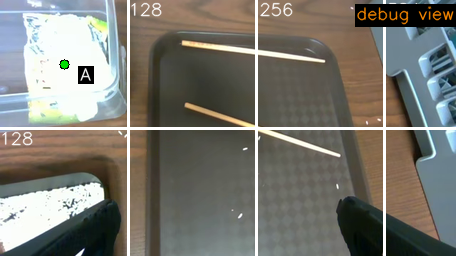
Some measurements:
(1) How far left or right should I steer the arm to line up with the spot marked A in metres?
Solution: 0.180 m left
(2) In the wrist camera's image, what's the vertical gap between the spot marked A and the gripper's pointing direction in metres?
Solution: 0.025 m up
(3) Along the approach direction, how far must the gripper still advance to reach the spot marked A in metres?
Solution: 0.185 m
